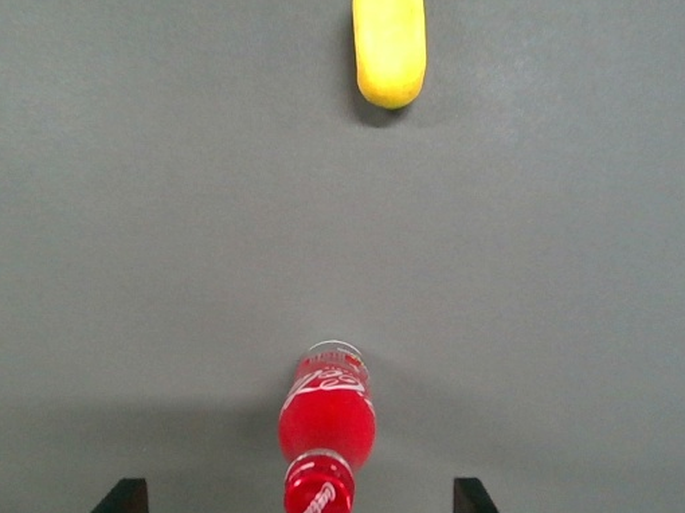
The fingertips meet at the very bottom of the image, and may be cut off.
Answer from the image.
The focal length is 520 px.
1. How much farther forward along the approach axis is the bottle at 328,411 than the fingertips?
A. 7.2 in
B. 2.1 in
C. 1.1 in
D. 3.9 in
D. 3.9 in
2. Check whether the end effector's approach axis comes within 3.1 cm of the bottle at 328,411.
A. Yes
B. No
A. Yes
